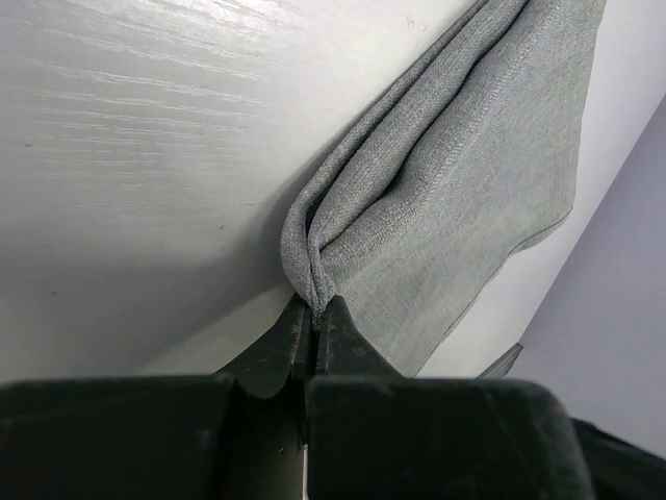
### What's the range from the camera to the spot at pixel (74, 67) (centimetres)? Leave out the unit.
7.7

### Please estimate how far the spot at pixel (35, 39) lies from the spot at pixel (83, 232). Use centimetres. Leave out the unit.
4.0

### In three-dimensional space, how far apart are the spot at pixel (263, 379) and the spot at pixel (419, 85) (centimetres)? Leave out the unit.
12.1

